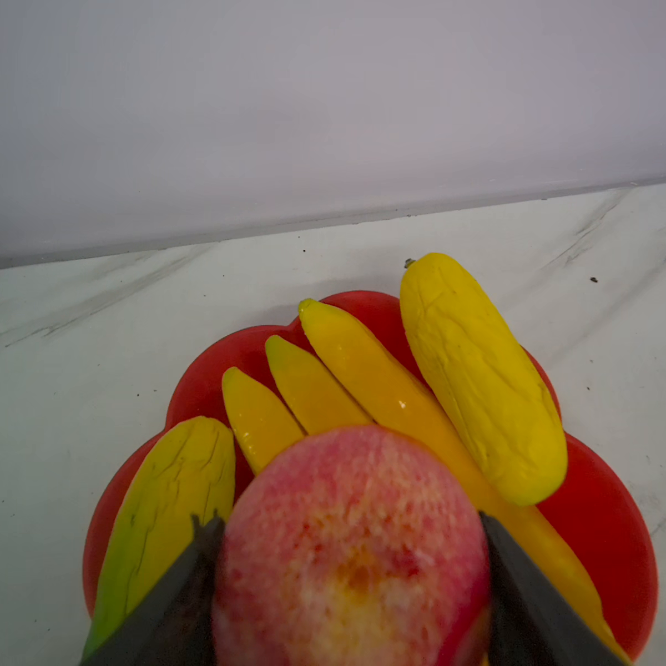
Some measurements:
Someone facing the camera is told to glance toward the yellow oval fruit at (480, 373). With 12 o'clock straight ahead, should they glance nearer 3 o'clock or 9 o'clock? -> 9 o'clock
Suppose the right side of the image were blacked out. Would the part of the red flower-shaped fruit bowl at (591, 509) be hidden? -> Yes
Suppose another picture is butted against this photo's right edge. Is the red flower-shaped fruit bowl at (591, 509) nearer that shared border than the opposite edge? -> Yes
